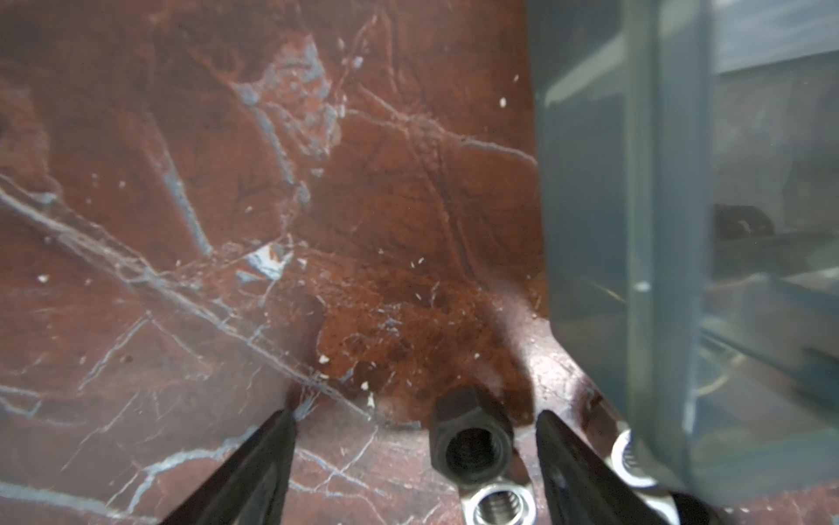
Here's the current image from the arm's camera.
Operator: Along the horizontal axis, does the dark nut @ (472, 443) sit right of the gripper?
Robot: Yes.
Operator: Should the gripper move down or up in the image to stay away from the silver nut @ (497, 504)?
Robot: up
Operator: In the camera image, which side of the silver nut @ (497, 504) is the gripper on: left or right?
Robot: left
